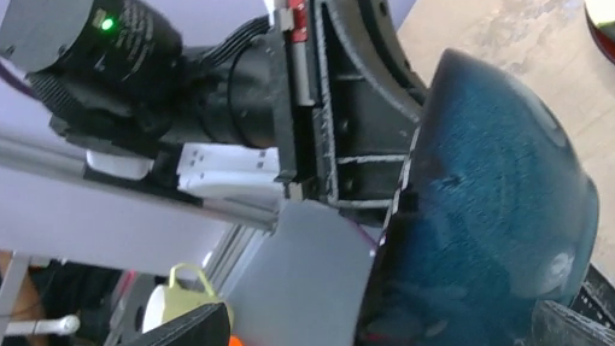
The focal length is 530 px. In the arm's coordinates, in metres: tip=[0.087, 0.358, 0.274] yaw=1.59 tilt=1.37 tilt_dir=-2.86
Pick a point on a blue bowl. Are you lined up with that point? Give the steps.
Blue bowl: pixel (486, 241)
Spot straight below the gripper: (389, 313)
Offset right in the picture ≈ 0.026 m
Offset up in the picture ≈ 0.017 m
Picture right, in the arm's axes = (cos(yaw), sin(yaw)) = (cos(1.59), sin(1.59)) = (-0.019, 1.000)
Picture up, in the arm's axes = (-sin(yaw), cos(yaw)) = (-1.000, -0.019)
Move = offset right · picture right + offset up · picture up = 0.026 · (-0.019, 1.000) + 0.017 · (-1.000, -0.019) = (-0.017, 0.026) m
New position = tip + move = (0.087, 0.358) + (-0.017, 0.026) = (0.070, 0.384) m
Distance to move = √((-0.017)² + 0.026²) = 0.031 m
Lined up (within 0.02 m)? 0.031 ≥ 0.02, so no
